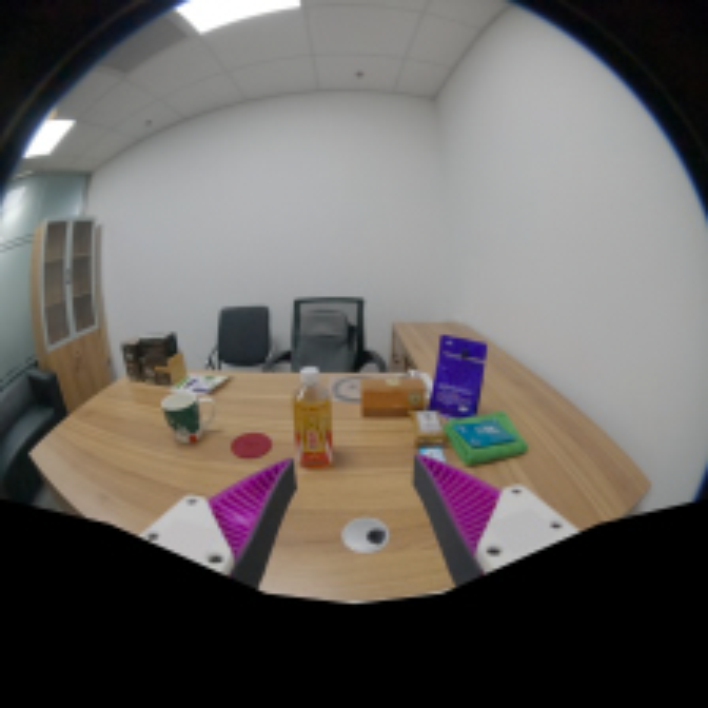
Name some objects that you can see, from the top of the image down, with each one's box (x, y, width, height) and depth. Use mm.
1. black mesh office chair: [266, 297, 120, 76], 1433 mm
2. black mesh office chair: [205, 307, 70, 63], 1719 mm
3. black box: [139, 332, 38, 35], 724 mm
4. purple pouch bag: [430, 335, 57, 82], 624 mm
5. orange drink bottle: [294, 367, 38, 101], 436 mm
6. small brown box: [360, 376, 67, 41], 640 mm
7. dark green mug: [161, 392, 54, 50], 473 mm
8. small brown box: [411, 411, 35, 35], 542 mm
9. green wet wipes pack: [442, 411, 86, 54], 465 mm
10. red round coaster: [231, 433, 41, 25], 529 mm

